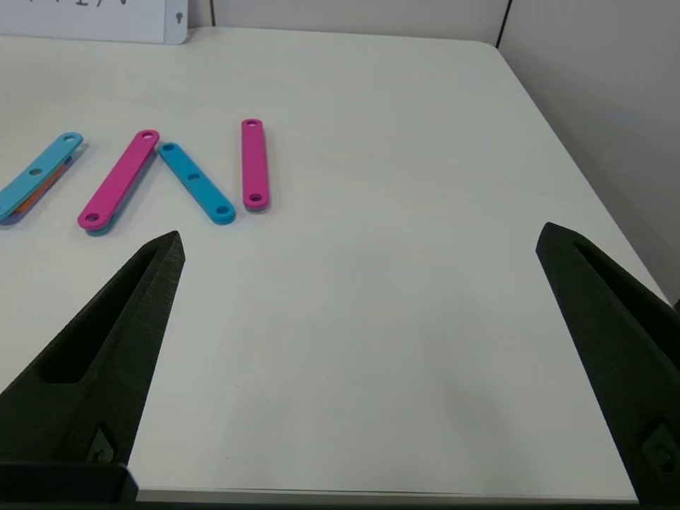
how much further back is the spot at pixel [101, 84] compared to the spot at pixel [676, 40]
1. 8.4 cm 2. 3.9 cm
Answer: 1
Is the distance from the camera to the spot at pixel [344, 397] greater than the distance to the spot at pixel [317, 285]?
1. Yes 2. No
Answer: 2
is the spot at pixel [74, 349] nearer to camera compared to the spot at pixel [53, 320]
1. Yes 2. No
Answer: 1
Estimate the true distance between the spot at pixel [53, 320] and the spot at pixel [74, 349].
1. 21.6 cm 2. 36.6 cm
Answer: 1
Let me know the depth of the spot at pixel [346, 399].
1. 44.5 cm 2. 24.1 cm
Answer: 2
Distance of the spot at pixel [317, 285] relative to the spot at pixel [346, 399]?
1. 1.9 cm 2. 8.1 cm 3. 17.0 cm 4. 3.9 cm
Answer: 2
